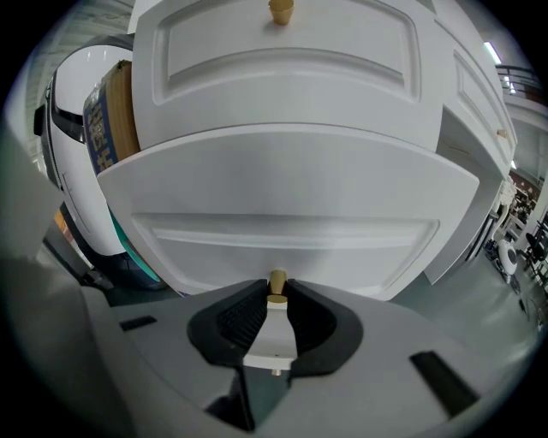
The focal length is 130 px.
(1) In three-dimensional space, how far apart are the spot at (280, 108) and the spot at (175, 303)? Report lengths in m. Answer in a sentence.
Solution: The real-world distance between the spot at (280, 108) and the spot at (175, 303) is approximately 0.141 m.
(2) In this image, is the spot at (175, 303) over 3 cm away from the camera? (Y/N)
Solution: Y
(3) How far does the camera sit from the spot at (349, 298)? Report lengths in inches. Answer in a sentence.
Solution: The distance between the lens and the spot at (349, 298) is 2.6 in.
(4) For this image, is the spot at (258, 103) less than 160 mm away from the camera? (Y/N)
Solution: Y
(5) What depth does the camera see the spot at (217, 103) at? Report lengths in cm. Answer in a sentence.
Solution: The camera sees the spot at (217, 103) at a depth of 7.6 cm.
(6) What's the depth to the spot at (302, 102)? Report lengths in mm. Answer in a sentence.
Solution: The spot at (302, 102) is at a depth of 73 mm.
